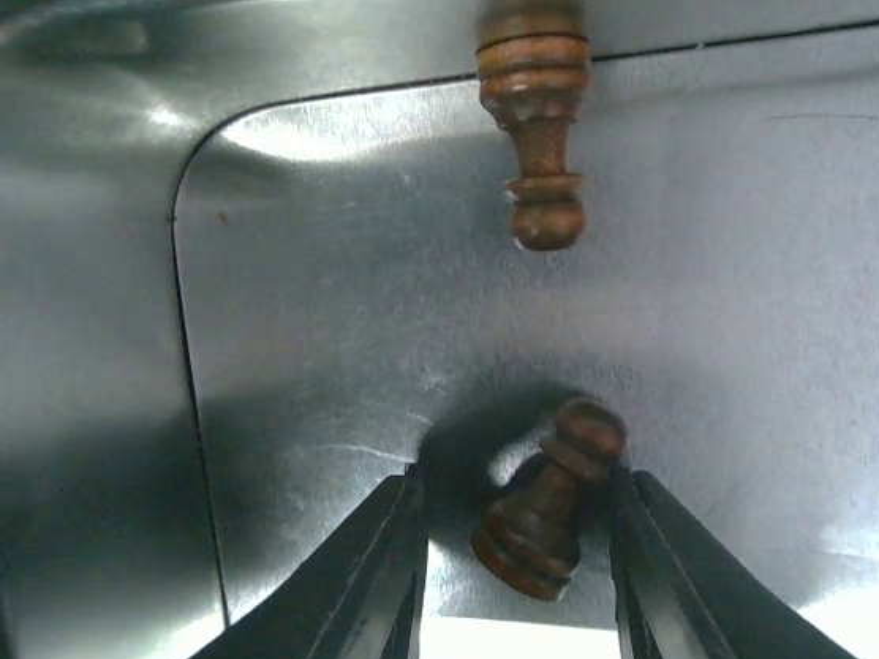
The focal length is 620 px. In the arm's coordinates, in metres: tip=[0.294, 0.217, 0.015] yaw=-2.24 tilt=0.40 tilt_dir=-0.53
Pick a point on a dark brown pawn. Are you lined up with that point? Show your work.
Dark brown pawn: pixel (525, 541)
Spot straight below the gripper: (517, 506)
Error right in the image ~ 0.002 m
Error up in the image ~ -0.004 m
Image right, in the arm's axes = (cos(yaw), sin(yaw)) = (cos(-2.24), sin(-2.24)) = (-0.620, -0.784)
Image up, in the arm's axes = (-sin(yaw), cos(yaw)) = (0.784, -0.620)
Move = error right * image right + error up * image up = 0.002 * (-0.620, -0.784) + (-0.004) * (0.784, -0.620) = (-0.004, 0.001) m
Goal = tip + move = (0.294, 0.217) + (-0.004, 0.001) = (0.290, 0.218) m
Length of the move = sqrt((-0.004)**2 + 0.001**2) = 0.004 m
Lined up (within 0.02 m)? 0.004 < 0.02, so yes
